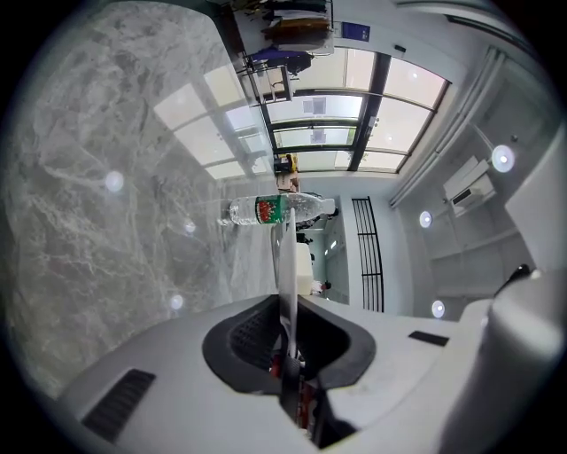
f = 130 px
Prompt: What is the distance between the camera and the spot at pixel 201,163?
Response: 20.3 centimetres

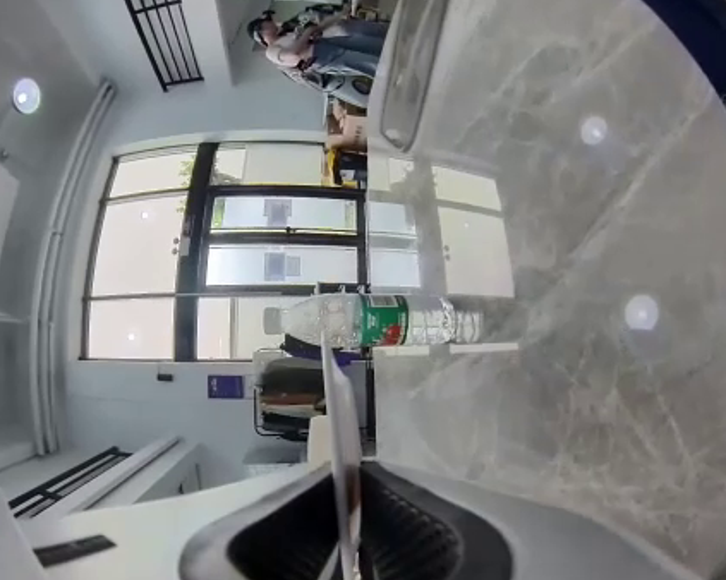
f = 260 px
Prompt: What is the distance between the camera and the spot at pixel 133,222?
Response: 329.3 centimetres

